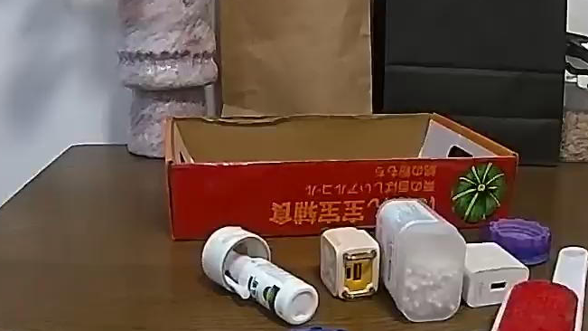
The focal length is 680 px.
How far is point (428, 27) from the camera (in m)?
0.833
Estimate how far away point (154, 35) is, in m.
0.830
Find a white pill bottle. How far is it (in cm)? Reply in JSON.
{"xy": [259, 279], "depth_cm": 45.6}
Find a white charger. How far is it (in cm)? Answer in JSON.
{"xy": [492, 275], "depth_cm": 45.5}
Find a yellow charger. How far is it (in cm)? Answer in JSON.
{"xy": [350, 263], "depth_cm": 47.0}
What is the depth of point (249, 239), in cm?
48.9
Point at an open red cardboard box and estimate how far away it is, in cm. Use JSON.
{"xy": [339, 193], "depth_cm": 59.3}
